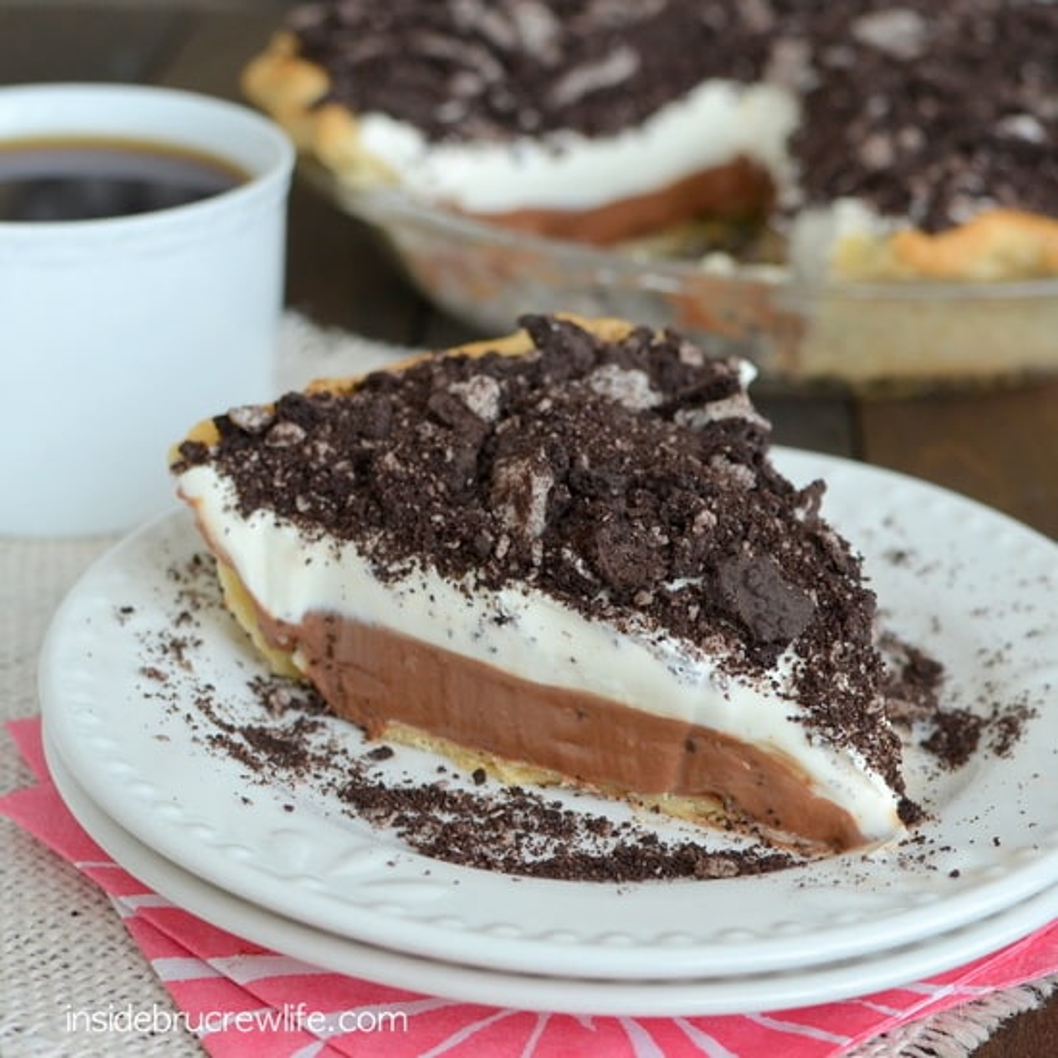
Input: What's the range from the camera to the chocolate filling layer at x=553, y=726? Reply in plain English.
Output: The depth is 40.0 cm.
Input: Not the pixel distance, the real one: how far is the chocolate filling layer at x=553, y=726 from the golden crust edge at x=478, y=347? Reply in plain English.
Output: ~7.5 cm
Input: Tell me the distance from the viewpoint to the white cream layer at x=531, y=645. Reply in plain English.
Output: That's 39.5 cm.
Input: What's the overall length of the white cream layer at x=531, y=645? Reply in plain English.
Output: Around 11.3 cm long.
